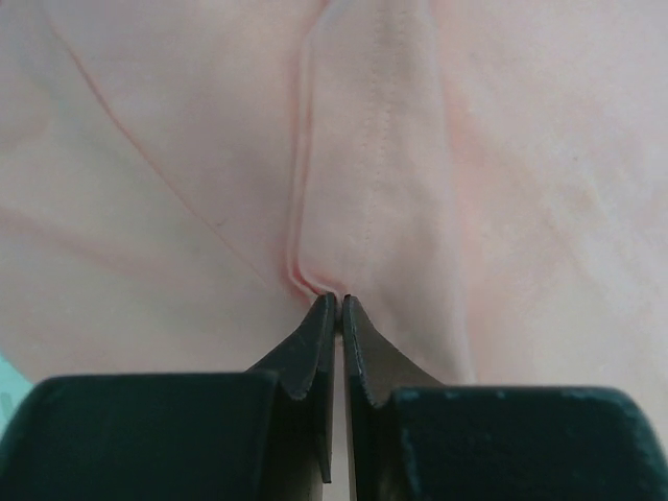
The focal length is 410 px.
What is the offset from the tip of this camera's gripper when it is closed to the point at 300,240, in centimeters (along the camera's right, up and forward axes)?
(-1.4, 2.4, 0.5)

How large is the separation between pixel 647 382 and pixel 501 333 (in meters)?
0.065

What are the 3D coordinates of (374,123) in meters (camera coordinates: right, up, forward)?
(0.012, 0.048, 0.149)

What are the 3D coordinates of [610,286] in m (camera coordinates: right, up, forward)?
(0.106, -0.012, 0.161)

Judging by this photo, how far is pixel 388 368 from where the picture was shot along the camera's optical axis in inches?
3.25

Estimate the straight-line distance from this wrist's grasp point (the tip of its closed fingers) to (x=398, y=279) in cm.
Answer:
2.5

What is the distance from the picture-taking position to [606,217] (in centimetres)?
15.7

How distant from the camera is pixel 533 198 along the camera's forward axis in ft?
0.512

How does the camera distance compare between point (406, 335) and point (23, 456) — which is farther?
point (406, 335)

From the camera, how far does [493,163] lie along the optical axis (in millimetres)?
154

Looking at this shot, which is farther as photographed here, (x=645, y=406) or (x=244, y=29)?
(x=645, y=406)

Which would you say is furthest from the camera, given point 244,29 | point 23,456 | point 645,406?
point 645,406

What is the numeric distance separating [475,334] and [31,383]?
184 millimetres

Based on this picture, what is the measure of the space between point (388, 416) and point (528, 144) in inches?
5.77

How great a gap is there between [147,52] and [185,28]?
16mm

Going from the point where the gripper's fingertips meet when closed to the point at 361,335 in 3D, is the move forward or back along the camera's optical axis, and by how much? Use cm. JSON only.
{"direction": "back", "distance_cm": 4.7}

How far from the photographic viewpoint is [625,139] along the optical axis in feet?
0.502

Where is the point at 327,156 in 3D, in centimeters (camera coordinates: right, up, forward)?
(-0.6, 3.7, 15.1)

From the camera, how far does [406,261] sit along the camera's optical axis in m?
0.153

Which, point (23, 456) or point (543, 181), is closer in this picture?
point (23, 456)

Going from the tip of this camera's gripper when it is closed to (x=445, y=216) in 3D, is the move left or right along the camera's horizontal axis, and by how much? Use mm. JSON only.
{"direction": "right", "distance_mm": 39}

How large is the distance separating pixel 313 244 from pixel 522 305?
86 mm

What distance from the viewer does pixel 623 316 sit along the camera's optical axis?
6.41 inches

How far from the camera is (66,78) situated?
149 mm

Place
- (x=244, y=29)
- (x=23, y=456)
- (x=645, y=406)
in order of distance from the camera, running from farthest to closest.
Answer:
(x=645, y=406)
(x=244, y=29)
(x=23, y=456)

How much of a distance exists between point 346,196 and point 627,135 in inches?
4.28

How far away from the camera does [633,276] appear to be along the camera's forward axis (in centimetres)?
16.1
